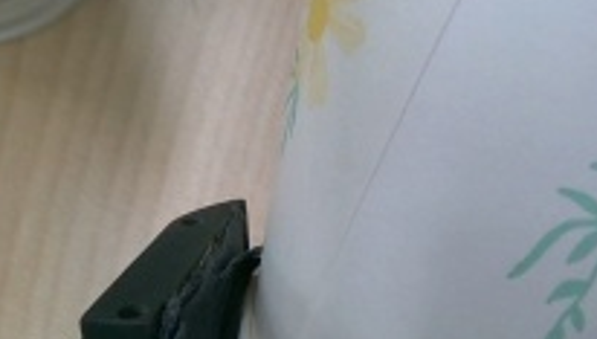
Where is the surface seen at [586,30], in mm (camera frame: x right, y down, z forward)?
(22, -11, 46)

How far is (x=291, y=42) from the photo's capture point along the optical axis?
187mm

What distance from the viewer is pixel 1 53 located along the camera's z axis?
7.49 inches

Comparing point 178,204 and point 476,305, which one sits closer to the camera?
point 476,305

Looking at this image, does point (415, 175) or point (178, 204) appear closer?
point (415, 175)

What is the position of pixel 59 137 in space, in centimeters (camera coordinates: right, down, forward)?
(-6.2, -0.8, 18.1)

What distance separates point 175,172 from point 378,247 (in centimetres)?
12.6

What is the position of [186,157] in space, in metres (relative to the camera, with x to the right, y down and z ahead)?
(-0.029, -0.003, 0.177)

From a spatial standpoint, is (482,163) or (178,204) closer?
(482,163)

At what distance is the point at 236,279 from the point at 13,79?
0.131m

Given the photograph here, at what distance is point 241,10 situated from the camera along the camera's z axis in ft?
0.628

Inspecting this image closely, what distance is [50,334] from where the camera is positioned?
0.162 meters

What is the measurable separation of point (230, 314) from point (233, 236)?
0.035ft

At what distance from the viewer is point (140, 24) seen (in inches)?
7.53

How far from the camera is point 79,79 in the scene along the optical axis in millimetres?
186

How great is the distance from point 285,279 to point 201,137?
11.6 cm

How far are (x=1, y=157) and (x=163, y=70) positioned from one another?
4.8 cm

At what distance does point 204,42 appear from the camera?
18.8cm

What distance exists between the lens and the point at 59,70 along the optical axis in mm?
187

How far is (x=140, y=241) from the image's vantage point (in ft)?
0.556
